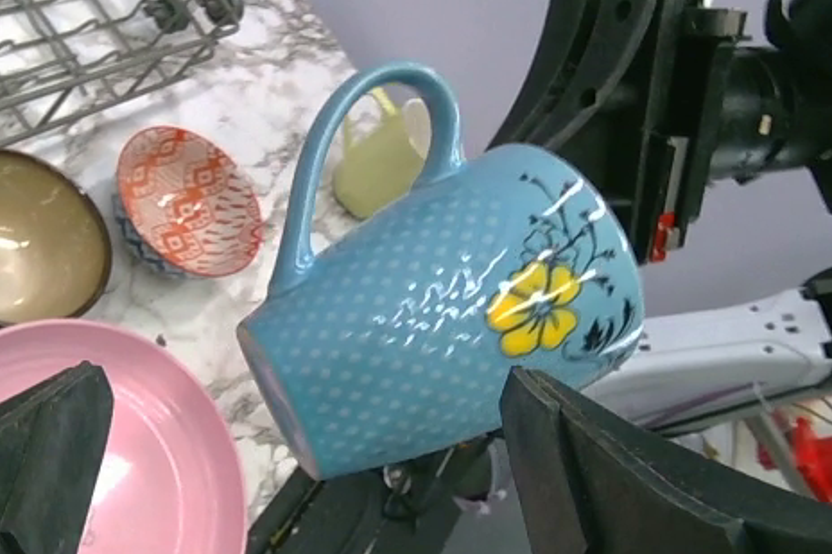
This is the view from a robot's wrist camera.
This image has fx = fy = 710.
Suppose the robot wants the red-patterned bowl near column 189, row 216 dead centre in its view. Should it rotate the camera left or right?
Answer: left
If the robot shifts sideways to the camera's left, does it go toward or away from the brown bowl near column 9, row 241?
Answer: toward
Starting from the middle of the photo, should the arm slide left or right to touch the brown bowl near column 9, row 241?
Answer: left
